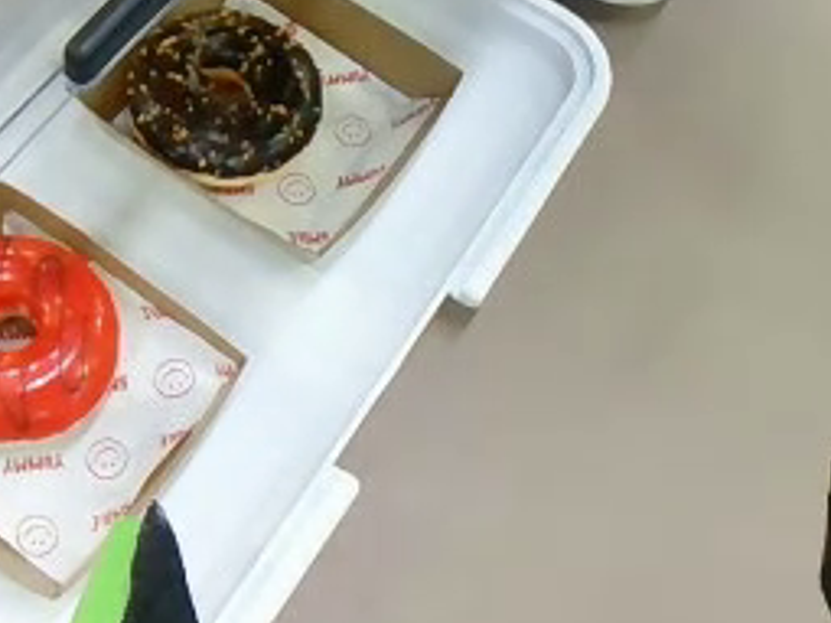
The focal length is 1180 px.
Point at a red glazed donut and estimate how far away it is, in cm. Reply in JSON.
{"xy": [27, 295], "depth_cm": 47.7}
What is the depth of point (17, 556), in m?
0.439
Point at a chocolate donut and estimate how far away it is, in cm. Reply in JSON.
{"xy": [223, 92], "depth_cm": 55.2}
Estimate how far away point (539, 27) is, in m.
0.620
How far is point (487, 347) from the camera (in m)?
0.545
